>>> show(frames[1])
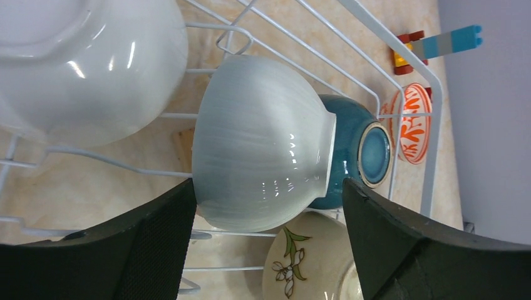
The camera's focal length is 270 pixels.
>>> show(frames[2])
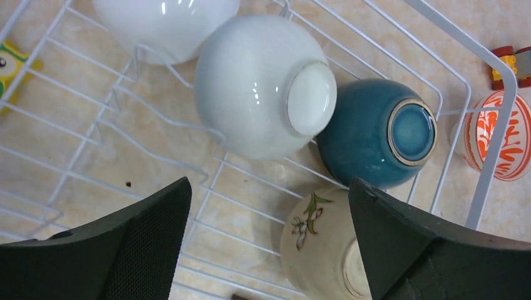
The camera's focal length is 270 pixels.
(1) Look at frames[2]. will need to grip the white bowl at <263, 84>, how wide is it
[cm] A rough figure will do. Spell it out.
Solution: ten centimetres
